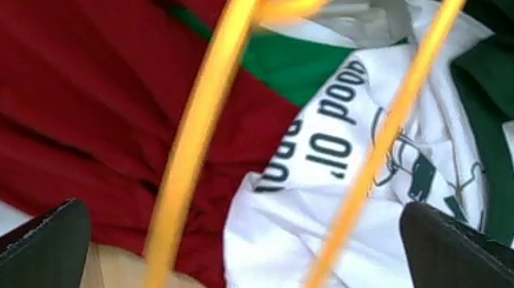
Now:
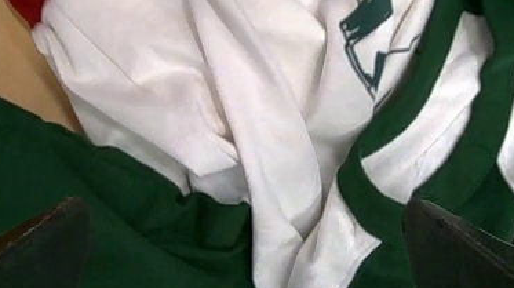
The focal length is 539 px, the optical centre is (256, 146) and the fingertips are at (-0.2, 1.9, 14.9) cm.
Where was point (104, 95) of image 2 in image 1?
out of view
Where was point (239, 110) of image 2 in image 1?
out of view
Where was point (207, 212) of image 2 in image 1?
out of view
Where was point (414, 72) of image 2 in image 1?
[491, 187]
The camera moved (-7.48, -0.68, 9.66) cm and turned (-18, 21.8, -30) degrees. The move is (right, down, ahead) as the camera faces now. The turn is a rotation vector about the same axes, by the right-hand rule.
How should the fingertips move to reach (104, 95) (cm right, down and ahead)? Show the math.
Same point in image 1: out of view, so can't triangulate
Depth: about 25.0 cm
Right of the camera = (x - centre x) * depth / focal length = (104 - 256) * 25.0 / 539 = -7.1 cm
Down from the camera = (y - centre y) * depth / focal length = (95 - 146) * 25.0 / 539 = -2.4 cm
Offset = (right, down, depth) - fingertips = (-7.1, -2.4, 25.0) - (-0.2, 1.9, 14.9) = (-6.9, -4.3, 10.1) cm
Between the fingers? no
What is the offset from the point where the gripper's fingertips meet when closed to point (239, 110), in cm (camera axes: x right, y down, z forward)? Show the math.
Same point in image 1: out of view, so can't triangulate
Depth: about 24.8 cm
Right of the camera = (x - centre x) * depth / focal length = (239 - 256) * 24.8 / 539 = -0.8 cm
Down from the camera = (y - centre y) * depth / focal length = (110 - 146) * 24.8 / 539 = -1.7 cm
Offset = (right, down, depth) - fingertips = (-0.8, -1.7, 24.8) - (-0.2, 1.9, 14.9) = (-0.6, -3.6, 9.9) cm
Between the fingers? no
